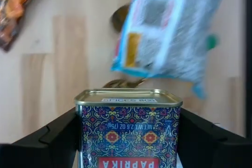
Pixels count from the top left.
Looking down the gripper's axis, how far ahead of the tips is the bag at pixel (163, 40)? Approximately 7.0 centimetres.
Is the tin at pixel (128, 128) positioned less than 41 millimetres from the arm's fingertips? yep
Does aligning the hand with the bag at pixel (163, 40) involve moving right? yep
